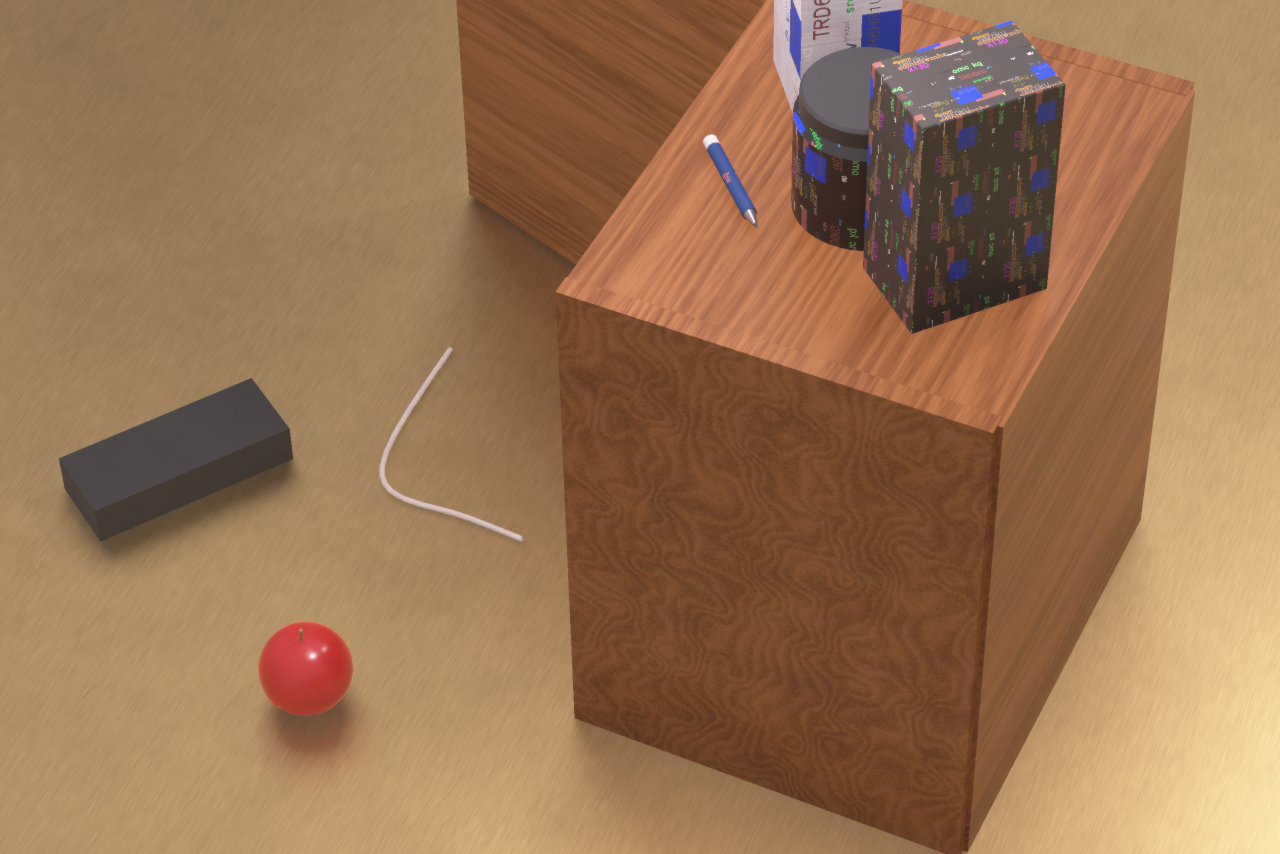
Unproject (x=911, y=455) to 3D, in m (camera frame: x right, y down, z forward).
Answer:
(0.161, 0.017, 2.092)

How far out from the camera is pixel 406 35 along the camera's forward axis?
2.946 m

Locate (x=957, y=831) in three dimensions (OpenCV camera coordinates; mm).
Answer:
(209, 266, 2317)

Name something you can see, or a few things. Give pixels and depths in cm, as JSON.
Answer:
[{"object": "box", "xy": [961, 175], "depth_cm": 203.0}, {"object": "pen", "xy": [730, 179], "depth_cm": 219.3}]

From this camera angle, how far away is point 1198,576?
250.8 centimetres

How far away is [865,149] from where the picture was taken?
209.9cm

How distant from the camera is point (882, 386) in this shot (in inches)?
81.72

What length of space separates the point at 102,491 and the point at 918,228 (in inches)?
29.78

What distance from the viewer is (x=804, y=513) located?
7.123 feet

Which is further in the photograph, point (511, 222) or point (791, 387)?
point (511, 222)

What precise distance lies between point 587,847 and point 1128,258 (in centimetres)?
53.1

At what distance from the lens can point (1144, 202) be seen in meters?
2.221

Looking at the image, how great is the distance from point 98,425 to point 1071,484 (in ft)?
2.524

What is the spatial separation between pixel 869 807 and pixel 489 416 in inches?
18.54

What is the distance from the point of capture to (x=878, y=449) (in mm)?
2101

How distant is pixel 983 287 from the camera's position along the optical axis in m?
2.105

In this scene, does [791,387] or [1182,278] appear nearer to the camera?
[791,387]
